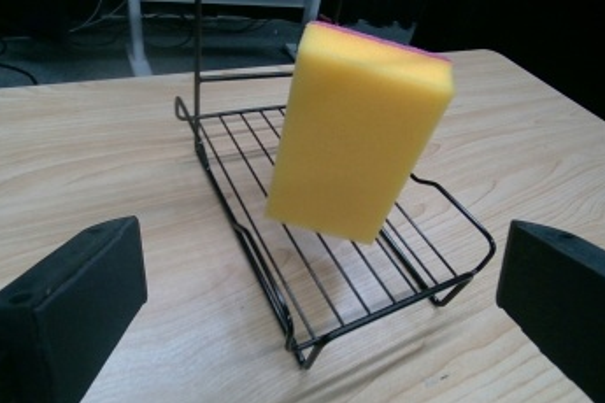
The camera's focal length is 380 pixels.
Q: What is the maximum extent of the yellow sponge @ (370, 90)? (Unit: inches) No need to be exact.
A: Looks like 4 in.
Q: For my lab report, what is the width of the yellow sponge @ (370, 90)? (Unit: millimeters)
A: 65 mm, roughly.
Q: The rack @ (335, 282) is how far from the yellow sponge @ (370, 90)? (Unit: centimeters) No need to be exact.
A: Estimated: 14 cm.
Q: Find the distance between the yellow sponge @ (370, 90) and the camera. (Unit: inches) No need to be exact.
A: It's about 6 in away.
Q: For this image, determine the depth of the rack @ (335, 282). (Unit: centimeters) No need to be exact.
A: Looks like 26 cm.
